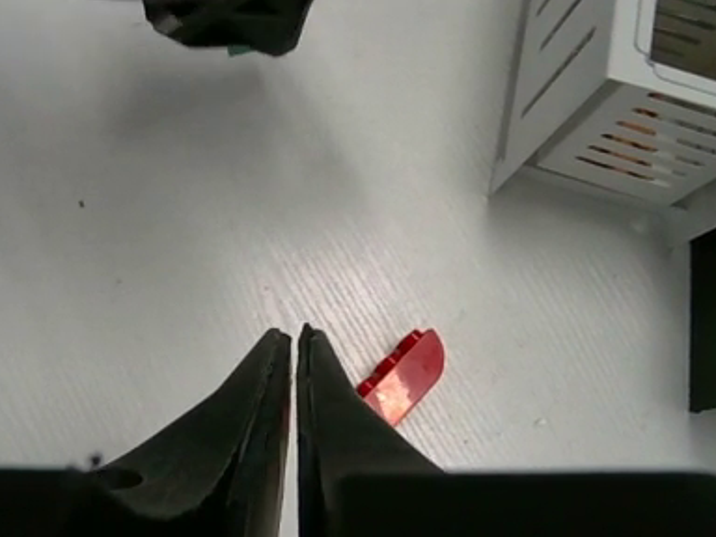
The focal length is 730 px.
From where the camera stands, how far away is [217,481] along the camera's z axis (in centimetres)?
7.3

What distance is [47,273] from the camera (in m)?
0.349

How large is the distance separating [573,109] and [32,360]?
26.7 cm

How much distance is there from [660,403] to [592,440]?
0.044m

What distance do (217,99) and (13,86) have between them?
0.346ft

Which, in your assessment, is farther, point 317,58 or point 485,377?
point 317,58

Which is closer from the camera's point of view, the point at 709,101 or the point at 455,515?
the point at 455,515

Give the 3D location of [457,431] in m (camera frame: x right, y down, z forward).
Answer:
(0.049, 0.080, 0.362)

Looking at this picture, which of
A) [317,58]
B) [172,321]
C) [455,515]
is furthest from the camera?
[317,58]

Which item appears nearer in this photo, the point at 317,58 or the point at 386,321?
the point at 386,321

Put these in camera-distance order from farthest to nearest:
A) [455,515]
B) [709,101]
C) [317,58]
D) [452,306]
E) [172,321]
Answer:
1. [317,58]
2. [452,306]
3. [172,321]
4. [709,101]
5. [455,515]

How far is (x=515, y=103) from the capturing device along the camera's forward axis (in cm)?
39.0

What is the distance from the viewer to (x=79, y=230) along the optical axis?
14.05 inches

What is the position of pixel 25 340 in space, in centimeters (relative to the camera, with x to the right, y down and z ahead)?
(-15.8, 3.4, 33.9)

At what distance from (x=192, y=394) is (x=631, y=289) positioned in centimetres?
23.6

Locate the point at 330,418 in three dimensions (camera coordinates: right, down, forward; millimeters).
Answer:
(-4, 20, 96)

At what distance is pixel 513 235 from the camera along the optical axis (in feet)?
1.296

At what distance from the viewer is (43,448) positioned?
1.075 ft

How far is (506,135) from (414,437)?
0.174 m

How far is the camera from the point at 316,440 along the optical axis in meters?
0.089

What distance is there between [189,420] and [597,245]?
13.52 inches

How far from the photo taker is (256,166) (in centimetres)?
38.1

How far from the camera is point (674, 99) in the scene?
0.285 meters
